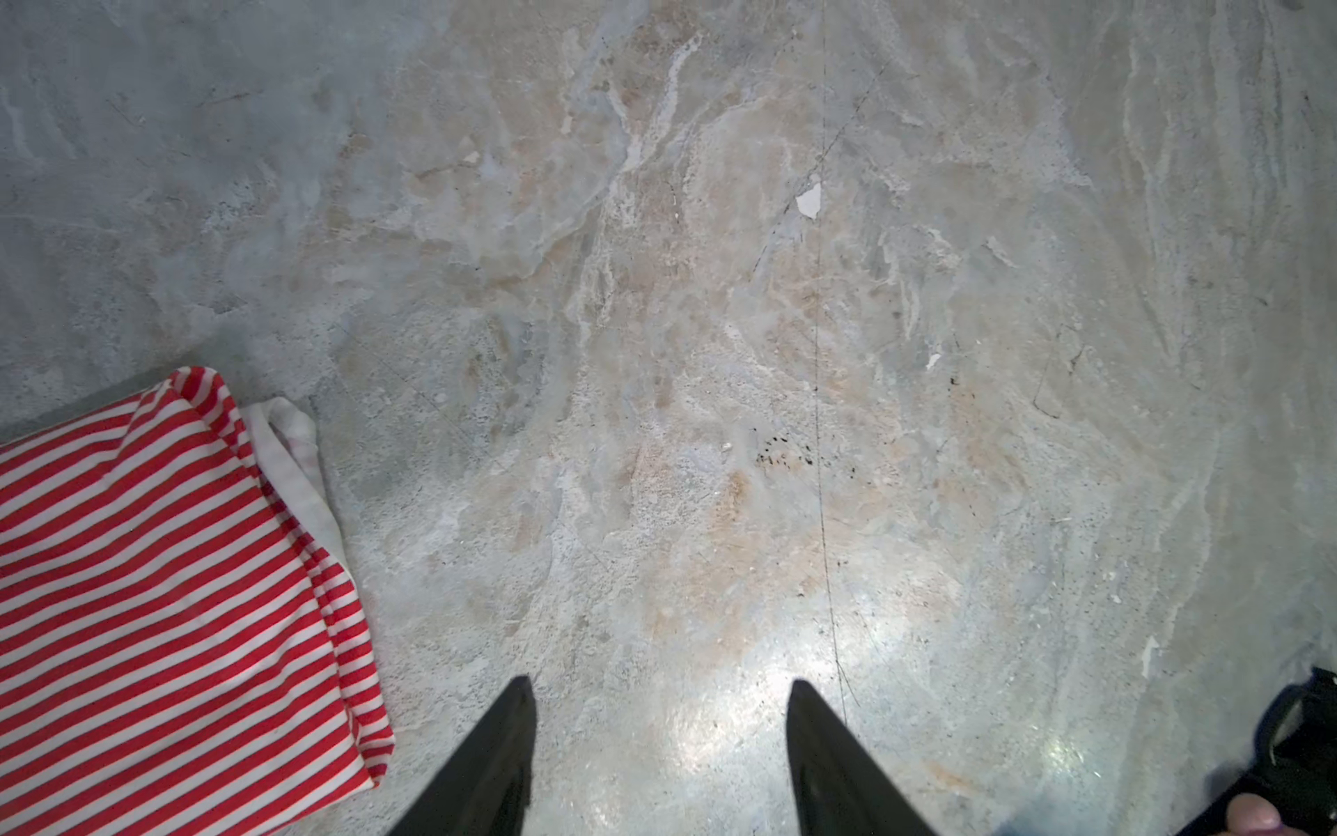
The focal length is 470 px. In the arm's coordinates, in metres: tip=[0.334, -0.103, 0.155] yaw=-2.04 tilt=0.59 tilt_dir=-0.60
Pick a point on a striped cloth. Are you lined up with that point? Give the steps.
Striped cloth: at (192, 709)
Going straight down, the gripper lands at: (629, 569)
Error right in the image ≈ -0.180 m
Error up in the image ≈ -0.044 m
Image right, in the arm's axes = (cos(yaw), sin(yaw)) = (cos(-2.04), sin(-2.04)) = (-0.452, -0.892)
Image up, in the arm's axes = (-sin(yaw), cos(yaw)) = (0.892, -0.452)
Move = error right × image right + error up × image up = -0.180 × (-0.452, -0.892) + (-0.044) × (0.892, -0.452) = (0.042, 0.180) m
Goal = tip + move = (0.334, -0.103) + (0.042, 0.180) = (0.376, 0.077) m
Length of the move = √(0.042² + 0.180²) = 0.185 m
Lined up (within 0.02 m)? 0.185 ≥ 0.02, so no
